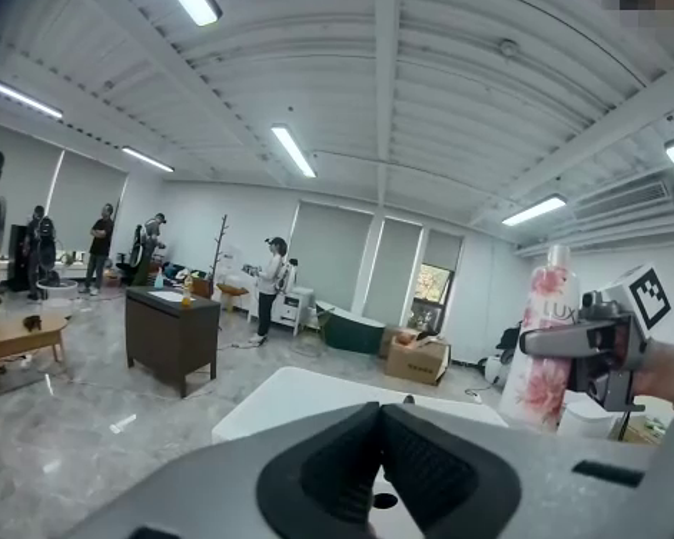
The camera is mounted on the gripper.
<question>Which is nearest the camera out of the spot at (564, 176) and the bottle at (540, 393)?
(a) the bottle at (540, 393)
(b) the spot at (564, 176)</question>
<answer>(a)</answer>
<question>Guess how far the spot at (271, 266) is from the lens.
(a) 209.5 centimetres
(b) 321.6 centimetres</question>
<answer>(b)</answer>
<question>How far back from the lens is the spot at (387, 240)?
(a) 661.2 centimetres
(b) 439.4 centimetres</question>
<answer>(b)</answer>
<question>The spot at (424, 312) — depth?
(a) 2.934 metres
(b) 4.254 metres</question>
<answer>(b)</answer>
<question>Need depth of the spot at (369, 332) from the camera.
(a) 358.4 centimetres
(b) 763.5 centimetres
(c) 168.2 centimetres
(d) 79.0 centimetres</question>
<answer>(a)</answer>
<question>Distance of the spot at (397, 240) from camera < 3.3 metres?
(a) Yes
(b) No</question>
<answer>(b)</answer>
